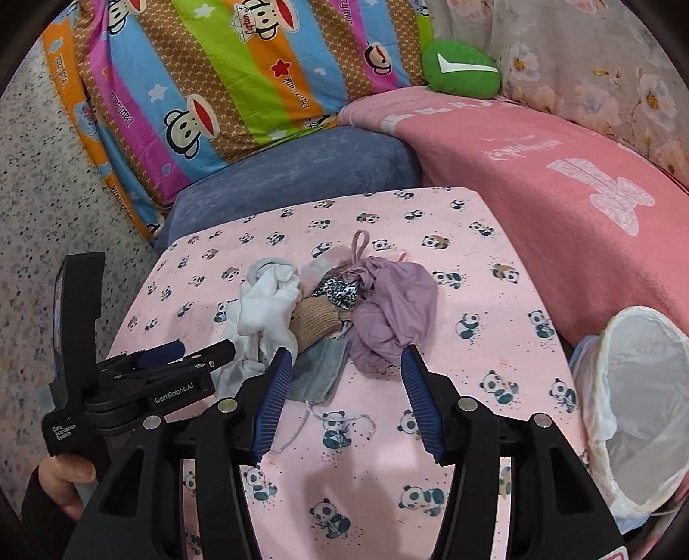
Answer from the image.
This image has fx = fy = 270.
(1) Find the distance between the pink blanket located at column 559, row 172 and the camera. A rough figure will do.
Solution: 0.32 m
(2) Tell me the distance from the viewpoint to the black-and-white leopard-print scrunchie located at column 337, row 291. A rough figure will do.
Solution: 0.27 m
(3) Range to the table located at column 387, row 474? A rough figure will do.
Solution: 0.17 m
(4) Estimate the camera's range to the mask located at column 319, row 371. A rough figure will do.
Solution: 0.24 m
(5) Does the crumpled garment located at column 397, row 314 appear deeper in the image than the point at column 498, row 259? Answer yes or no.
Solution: No
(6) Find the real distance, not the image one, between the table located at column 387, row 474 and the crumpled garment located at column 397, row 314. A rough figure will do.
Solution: 0.13 m
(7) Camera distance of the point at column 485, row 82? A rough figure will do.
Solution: 0.74 m
